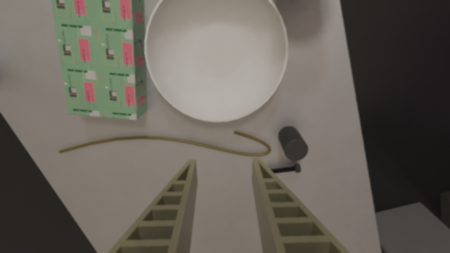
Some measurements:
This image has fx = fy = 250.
As far as I can tell, the box at [102, 57] is 0.346 m from the camera.
The spot at pixel [38, 224] sits 1.664 m from the camera.
From the lens, the bowl at [216, 55] is about 0.387 m away.
The spot at pixel [310, 75] sits 0.398 m from the camera.
Of the cylinder at [292, 143] and the bolt at [287, 170], the one with the larger depth is the bolt.
The range from the camera to the spot at pixel [379, 20] is 1.171 m.
The estimated depth of the spot at pixel [175, 38] from the camera is 0.372 m.
In this image, the depth of the spot at pixel [158, 11] is roughly 0.328 m.
